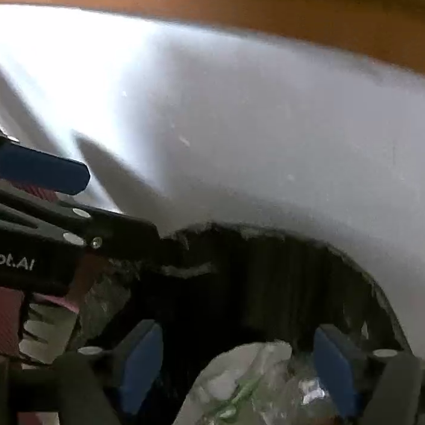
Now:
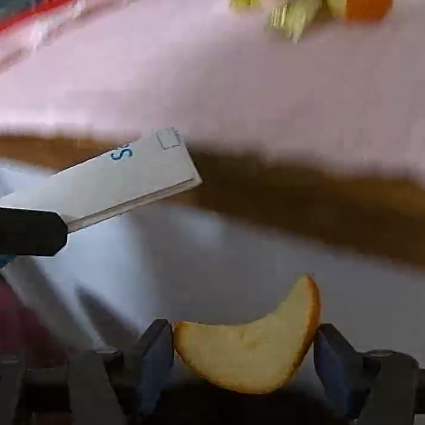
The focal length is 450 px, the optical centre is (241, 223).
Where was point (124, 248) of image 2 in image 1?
[121, 82]
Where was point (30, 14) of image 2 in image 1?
out of view
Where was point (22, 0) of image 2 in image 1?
out of view
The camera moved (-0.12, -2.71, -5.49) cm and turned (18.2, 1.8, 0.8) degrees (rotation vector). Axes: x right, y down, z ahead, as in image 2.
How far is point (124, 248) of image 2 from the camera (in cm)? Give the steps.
Same point in image 1: (121, 82)
Lens distortion: too large to triangulate
Depth by eye ≈ 45.5 cm
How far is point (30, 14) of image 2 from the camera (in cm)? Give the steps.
Same point in image 1: out of view, so can't triangulate
Depth by eye ≈ 56.0 cm
